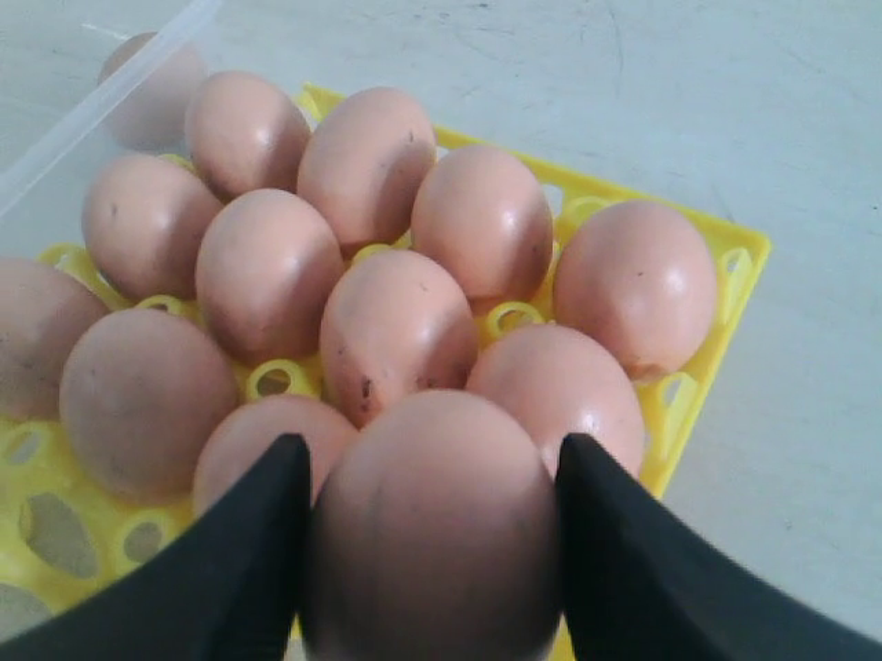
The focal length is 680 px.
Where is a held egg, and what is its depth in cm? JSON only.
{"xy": [434, 537], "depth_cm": 9.1}
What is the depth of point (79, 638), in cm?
6.3
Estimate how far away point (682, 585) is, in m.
0.074
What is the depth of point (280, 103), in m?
0.232
